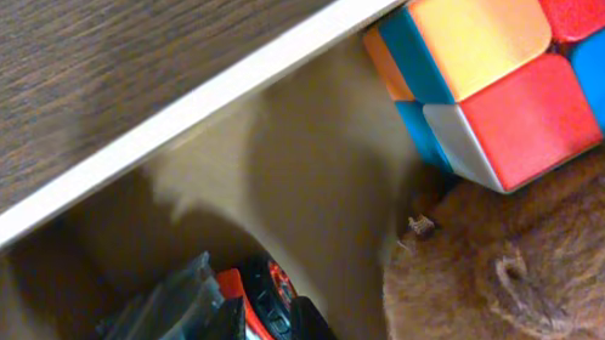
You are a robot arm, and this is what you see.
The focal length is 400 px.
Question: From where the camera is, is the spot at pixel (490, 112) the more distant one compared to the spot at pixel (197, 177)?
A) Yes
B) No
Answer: B) No

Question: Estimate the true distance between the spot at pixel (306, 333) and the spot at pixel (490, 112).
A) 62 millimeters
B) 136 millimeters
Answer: A) 62 millimeters

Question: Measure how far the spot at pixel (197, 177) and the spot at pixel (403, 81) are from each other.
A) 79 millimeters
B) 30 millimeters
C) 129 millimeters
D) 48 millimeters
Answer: A) 79 millimeters

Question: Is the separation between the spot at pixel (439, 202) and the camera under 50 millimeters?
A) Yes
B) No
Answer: B) No

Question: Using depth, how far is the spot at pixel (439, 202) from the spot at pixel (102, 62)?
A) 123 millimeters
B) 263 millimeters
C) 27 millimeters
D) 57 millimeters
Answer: A) 123 millimeters

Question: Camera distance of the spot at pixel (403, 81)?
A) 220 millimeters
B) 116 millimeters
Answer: B) 116 millimeters

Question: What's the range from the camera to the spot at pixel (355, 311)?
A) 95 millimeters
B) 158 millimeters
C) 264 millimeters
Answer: B) 158 millimeters

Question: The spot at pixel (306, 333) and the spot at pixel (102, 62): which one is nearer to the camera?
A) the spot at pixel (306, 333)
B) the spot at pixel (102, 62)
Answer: A) the spot at pixel (306, 333)

